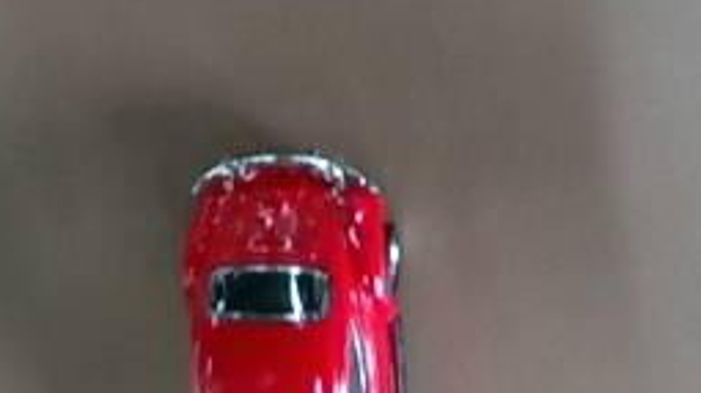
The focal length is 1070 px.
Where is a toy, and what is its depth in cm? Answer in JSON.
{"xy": [295, 248], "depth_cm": 20.9}
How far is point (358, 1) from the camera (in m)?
0.225
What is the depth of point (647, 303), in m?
0.231
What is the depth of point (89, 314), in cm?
26.0
